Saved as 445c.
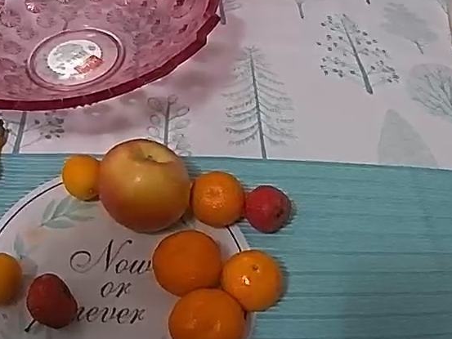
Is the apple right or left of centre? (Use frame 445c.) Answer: Left.
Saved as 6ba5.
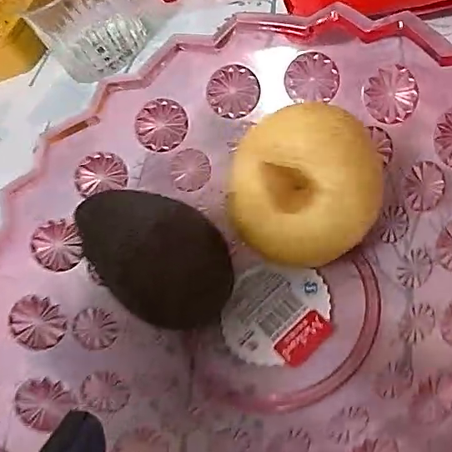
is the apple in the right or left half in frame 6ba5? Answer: Right.
